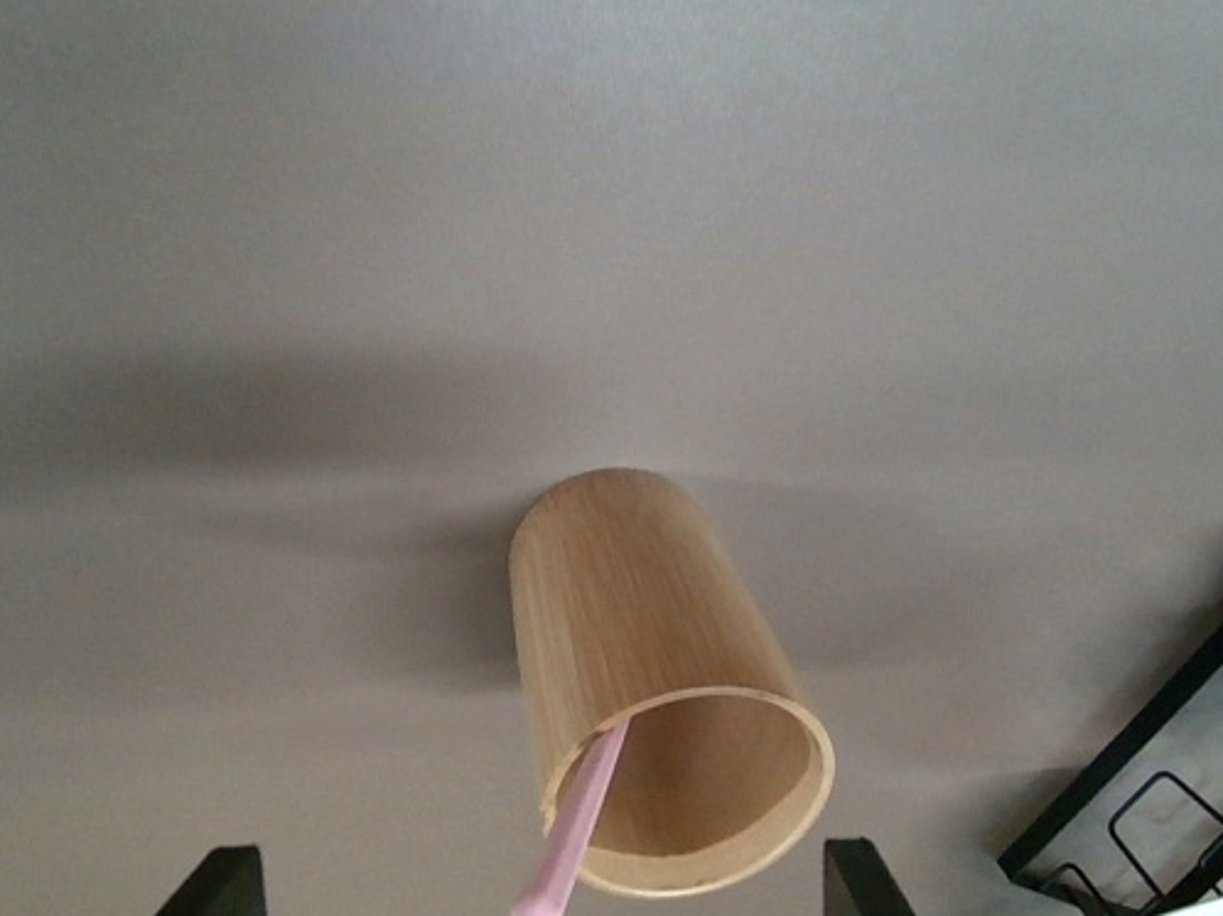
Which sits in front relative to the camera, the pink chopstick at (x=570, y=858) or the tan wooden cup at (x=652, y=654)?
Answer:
The pink chopstick
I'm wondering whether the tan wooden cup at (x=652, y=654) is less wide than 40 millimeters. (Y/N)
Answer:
N
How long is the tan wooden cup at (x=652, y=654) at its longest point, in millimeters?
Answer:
145 millimeters
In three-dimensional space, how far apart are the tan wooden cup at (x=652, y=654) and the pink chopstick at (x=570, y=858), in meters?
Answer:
0.078 meters
